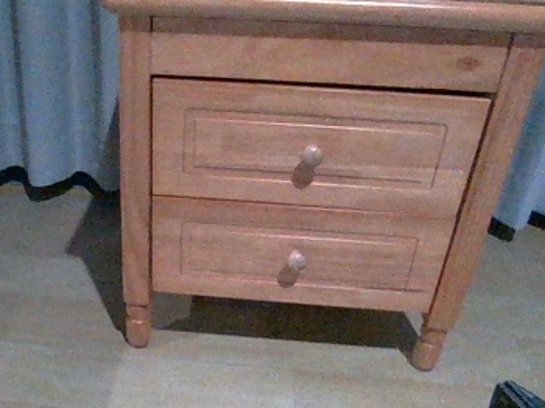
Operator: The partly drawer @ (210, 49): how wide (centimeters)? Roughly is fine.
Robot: 6 centimeters
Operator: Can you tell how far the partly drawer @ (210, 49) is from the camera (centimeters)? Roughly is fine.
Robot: 65 centimeters
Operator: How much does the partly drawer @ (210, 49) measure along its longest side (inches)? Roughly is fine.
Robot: 14 inches
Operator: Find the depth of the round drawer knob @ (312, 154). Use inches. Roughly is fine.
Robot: 28 inches
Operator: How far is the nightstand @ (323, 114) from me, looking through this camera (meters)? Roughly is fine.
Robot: 0.68 meters
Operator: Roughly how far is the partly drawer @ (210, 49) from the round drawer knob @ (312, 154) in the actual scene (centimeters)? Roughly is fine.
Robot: 16 centimeters
